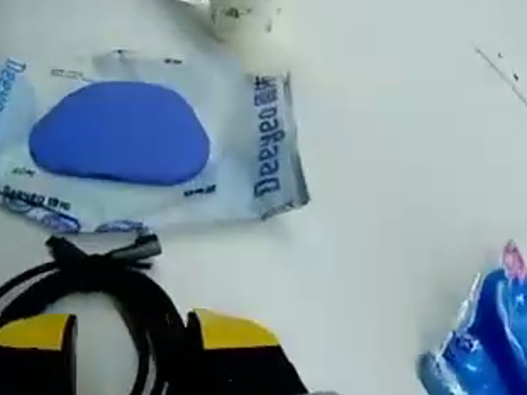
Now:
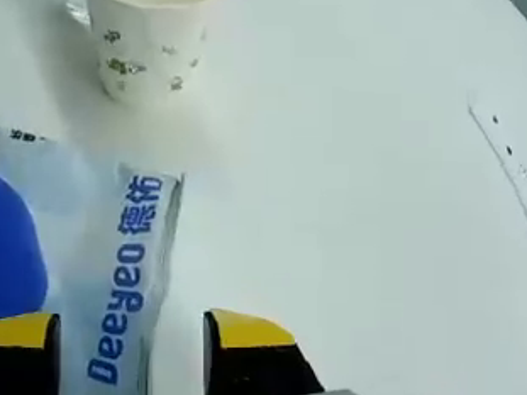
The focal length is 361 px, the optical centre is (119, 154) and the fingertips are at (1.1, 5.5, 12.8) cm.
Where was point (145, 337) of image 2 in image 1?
[293, 152]
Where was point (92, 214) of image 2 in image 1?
[233, 101]
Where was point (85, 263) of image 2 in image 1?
[235, 128]
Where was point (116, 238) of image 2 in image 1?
[254, 109]
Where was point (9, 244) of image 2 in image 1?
[176, 125]
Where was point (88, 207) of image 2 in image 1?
[229, 98]
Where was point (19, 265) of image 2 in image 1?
[186, 137]
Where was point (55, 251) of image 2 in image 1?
[211, 125]
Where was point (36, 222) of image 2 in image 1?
[195, 110]
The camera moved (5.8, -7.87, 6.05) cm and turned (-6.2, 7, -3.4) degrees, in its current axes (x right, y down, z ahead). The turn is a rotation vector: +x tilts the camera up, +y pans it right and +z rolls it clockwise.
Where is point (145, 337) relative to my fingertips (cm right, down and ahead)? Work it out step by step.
Same point in image 1: (293, 152)
Lens distortion: too large to triangulate
Depth by eye ≈ 11.7 cm
Right of the camera ≈ 0.9 cm
Down from the camera ≈ 6.6 cm
Offset = (right, down, depth) − fingertips = (0.9, 6.6, 11.7) − (1.1, 5.5, 12.8) = (-0.2, 1.1, -1.1) cm
Between the fingers? maybe
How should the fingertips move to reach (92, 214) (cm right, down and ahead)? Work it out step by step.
Same point in image 1: (233, 101)
Lens distortion: small
With the camera's turn undone = (233, 101) rotated by (6.2, -7, 3.4) degrees = (192, 68)
Disparity in y = 68 − 214 = -146 px
Pixels from centre = 68 − 154 = -86 px
Depth = (focal length × move down − pixels from centre × move ahead) / disparity = (361 × (-7.87) − (-86) × 6.05) / (-146) = (-2841.07 − (-520.3)) / (-146) = -2320.77 / (-146) = 15.9 cm
Right of the camera = (x − centre x) × depth / focal length = (92 − 119) × 15.9 / 361 = -1.2 cm
Down from the camera = (y − centre y) × depth / focal length = (214 − 154) × 15.9 / 361 = 2.6 cm
Offset = (right, down, depth) − fingertips = (-1.2, 2.6, 15.9) − (1.1, 5.5, 12.8) = (-2.3, -2.9, 3.1) cm
Between the fingers? no
